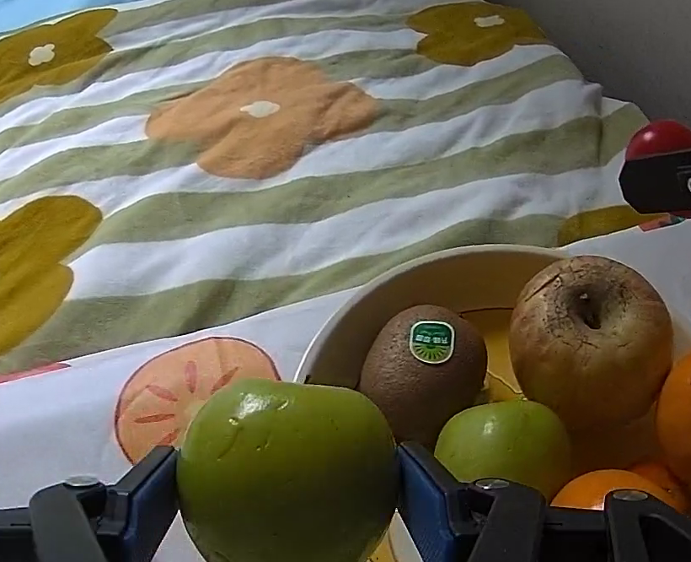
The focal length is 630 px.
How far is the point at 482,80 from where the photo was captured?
2.692 feet

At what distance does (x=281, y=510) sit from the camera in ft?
0.390

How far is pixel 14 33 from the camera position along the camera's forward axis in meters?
0.999

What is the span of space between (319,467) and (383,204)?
55.4 cm

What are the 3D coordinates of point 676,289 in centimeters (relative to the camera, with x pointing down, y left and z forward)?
(0.2, -19.3, 33.0)

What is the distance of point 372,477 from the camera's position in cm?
12.7

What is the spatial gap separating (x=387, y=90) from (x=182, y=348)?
610mm

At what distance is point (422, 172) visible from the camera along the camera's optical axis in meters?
0.700

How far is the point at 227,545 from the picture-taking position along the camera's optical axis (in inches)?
4.77

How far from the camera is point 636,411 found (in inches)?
8.90

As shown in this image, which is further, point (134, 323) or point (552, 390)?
point (134, 323)

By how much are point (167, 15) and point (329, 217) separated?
592mm

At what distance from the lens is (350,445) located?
126 millimetres

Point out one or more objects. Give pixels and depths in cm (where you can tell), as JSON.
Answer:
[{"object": "small green apple", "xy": [506, 448], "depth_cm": 20.7}, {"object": "kiwi", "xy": [422, 373], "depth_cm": 24.3}, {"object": "tomato", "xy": [664, 140]}, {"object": "brownish apple", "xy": [593, 350], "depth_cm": 22.5}, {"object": "cream fruit bowl", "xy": [342, 321], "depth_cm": 27.1}]

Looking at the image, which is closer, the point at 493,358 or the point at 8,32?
the point at 493,358

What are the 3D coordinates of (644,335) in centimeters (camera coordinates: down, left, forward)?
(2.0, -11.7, 22.5)

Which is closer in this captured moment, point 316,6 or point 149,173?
point 149,173

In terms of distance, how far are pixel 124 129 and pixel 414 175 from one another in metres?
0.379
